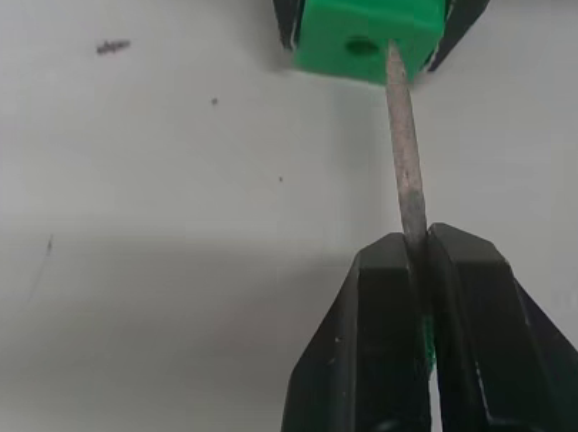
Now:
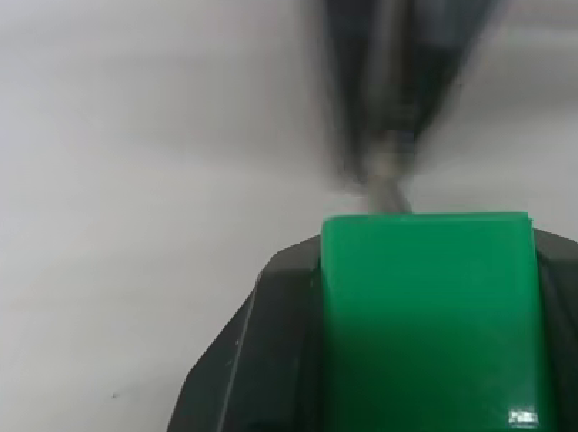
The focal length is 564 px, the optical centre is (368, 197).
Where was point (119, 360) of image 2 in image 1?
[164, 0]
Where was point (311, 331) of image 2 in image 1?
on the gripper
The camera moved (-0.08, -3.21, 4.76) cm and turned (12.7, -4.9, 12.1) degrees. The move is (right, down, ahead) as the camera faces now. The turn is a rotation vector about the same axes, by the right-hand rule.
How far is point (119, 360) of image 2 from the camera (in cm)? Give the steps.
Match in image 1: (164, 0)
Lens distortion: small
Without the rotation = (164, 0) rotated by (-12.7, 4.9, -12.1) degrees = (203, 173)
Parallax in y = 173 - 360 = -187 px
Pixels from centre = 173 - 197 = -24 px
Depth = (focal length · move down - pixels from centre · move ahead) / parallax = (564 · (-3.21) - (-24) · 4.76) / (-187) = (-1810.44 - (-114.24)) / (-187) = -1696.2 / (-187) = 9.1 cm
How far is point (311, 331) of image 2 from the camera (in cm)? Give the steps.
Match in image 1: it moves with the camera, so can't triangulate
Estimated depth ≈ 6.8 cm
